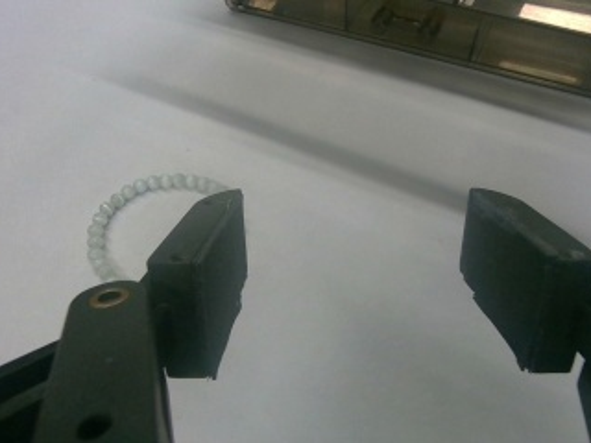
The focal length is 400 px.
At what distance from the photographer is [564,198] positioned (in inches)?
6.41

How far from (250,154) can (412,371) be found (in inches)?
4.67

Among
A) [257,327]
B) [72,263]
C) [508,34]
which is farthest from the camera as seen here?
[508,34]

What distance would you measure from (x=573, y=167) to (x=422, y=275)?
9.1cm

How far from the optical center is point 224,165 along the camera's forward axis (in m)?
0.19

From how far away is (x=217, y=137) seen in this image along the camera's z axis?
0.20 meters

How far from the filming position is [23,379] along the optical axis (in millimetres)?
67

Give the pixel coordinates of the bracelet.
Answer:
[124,215]

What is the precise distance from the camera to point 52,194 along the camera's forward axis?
0.19 meters

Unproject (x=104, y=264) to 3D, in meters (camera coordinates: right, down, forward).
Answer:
(-0.076, 0.017, 0.167)

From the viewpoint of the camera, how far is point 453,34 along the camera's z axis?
202 mm

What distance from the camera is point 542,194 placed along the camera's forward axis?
16.5 cm

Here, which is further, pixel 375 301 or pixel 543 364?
pixel 375 301

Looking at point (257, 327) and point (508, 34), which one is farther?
point (508, 34)

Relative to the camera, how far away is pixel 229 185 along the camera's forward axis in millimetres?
183

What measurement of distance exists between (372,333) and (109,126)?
0.17 metres

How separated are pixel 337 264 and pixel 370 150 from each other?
0.06 metres

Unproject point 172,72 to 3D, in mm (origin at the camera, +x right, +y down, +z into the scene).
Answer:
(-68, -84, 231)
